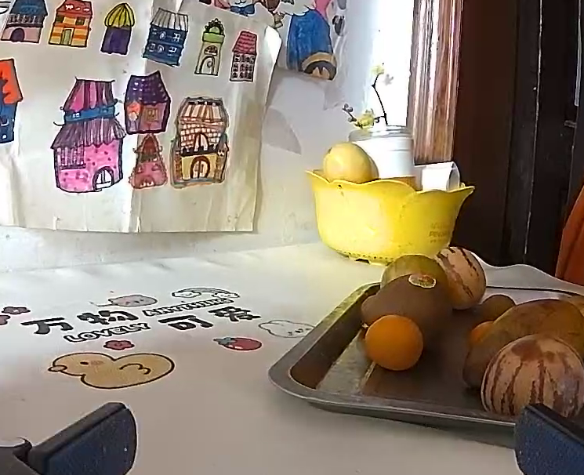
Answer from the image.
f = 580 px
[INFO] the counter at column 241, row 457 z-depth: 23.3 cm.
[INFO] more remote of the yellow bowl at column 389, row 218 and the striped melon at column 535, row 376: The yellow bowl.
[INFO] camera-to-point at column 490, row 354 distance: 30.1 cm.
[INFO] depth at the metal tray at column 319, row 367: 33.6 cm.
